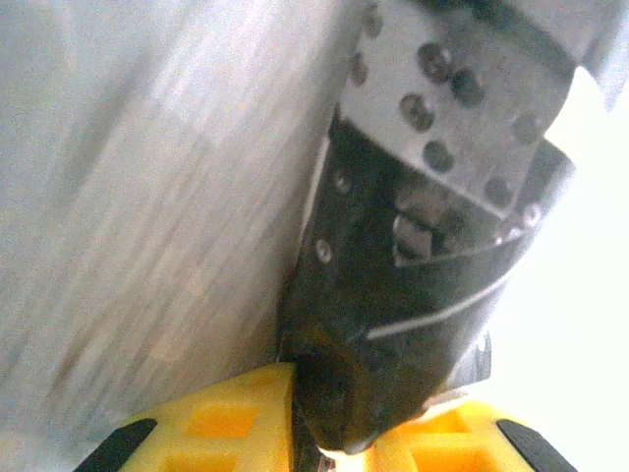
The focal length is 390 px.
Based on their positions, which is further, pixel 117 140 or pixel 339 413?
pixel 339 413

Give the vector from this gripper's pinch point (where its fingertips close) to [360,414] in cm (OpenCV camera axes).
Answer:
(0.5, -0.8, -3.5)

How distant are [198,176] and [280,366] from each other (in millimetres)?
46

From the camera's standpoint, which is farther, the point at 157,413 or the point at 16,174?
the point at 157,413

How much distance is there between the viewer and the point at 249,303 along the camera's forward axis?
6.9cm

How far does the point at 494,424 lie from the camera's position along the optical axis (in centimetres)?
6.2

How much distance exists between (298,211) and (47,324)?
36 millimetres

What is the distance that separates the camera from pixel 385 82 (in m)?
0.046

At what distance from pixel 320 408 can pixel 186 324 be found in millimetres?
26

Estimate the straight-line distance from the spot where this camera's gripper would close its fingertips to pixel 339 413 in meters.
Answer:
0.033

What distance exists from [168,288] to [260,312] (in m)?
0.023

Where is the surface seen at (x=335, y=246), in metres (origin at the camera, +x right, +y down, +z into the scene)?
(0.002, 0.001, 0.055)

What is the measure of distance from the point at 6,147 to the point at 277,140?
29 mm

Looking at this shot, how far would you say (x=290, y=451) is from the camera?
6.6 cm

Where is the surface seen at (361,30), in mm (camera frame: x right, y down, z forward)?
(5, -26, 48)

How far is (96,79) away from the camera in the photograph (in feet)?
0.105

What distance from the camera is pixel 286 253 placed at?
6.8 centimetres

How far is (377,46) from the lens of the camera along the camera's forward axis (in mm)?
46

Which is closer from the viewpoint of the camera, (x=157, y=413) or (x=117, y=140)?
(x=117, y=140)

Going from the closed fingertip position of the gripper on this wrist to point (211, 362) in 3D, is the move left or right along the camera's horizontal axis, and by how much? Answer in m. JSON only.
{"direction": "left", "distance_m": 0.021}

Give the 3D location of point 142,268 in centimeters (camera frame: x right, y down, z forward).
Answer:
(-2.2, 0.4, 4.9)

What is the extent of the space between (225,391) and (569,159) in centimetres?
6.7

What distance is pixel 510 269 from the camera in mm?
50

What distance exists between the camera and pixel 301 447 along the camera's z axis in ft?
0.244
